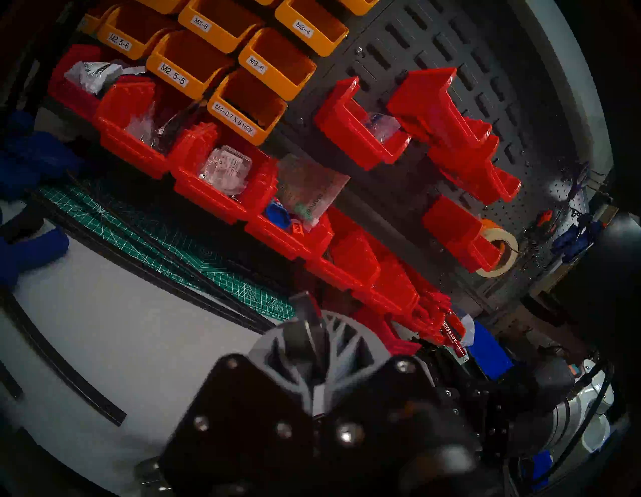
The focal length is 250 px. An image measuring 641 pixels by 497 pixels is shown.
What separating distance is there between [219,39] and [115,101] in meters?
0.15

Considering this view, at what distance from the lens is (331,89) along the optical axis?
38.7cm

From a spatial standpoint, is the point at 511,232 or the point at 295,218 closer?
the point at 295,218

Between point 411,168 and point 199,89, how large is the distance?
0.40 metres

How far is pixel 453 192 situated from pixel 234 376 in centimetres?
58.5

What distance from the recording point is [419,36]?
0.35 meters

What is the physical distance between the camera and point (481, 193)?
374 millimetres

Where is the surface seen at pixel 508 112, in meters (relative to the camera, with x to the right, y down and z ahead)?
(0.404, -0.292, 0.442)

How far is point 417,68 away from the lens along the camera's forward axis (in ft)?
1.26

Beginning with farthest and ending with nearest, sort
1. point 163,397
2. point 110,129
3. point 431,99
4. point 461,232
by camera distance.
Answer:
point 461,232
point 431,99
point 110,129
point 163,397

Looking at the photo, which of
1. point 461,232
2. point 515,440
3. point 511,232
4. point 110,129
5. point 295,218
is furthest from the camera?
point 511,232

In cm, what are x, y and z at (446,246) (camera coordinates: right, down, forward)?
(24.3, -0.4, 45.3)

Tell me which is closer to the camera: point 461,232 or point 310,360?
point 310,360

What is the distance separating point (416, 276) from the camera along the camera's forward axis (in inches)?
22.82

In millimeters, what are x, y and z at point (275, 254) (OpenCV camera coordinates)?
(-93, 12, 512)

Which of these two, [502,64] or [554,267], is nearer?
[502,64]

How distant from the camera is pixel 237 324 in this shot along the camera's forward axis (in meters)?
0.31

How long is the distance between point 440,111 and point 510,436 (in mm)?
340

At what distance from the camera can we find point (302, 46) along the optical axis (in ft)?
1.14

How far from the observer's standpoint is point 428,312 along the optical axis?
1.501 ft

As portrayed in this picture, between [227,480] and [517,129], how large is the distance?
701 millimetres

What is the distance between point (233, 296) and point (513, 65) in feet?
2.24

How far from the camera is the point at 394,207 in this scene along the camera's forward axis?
526 mm
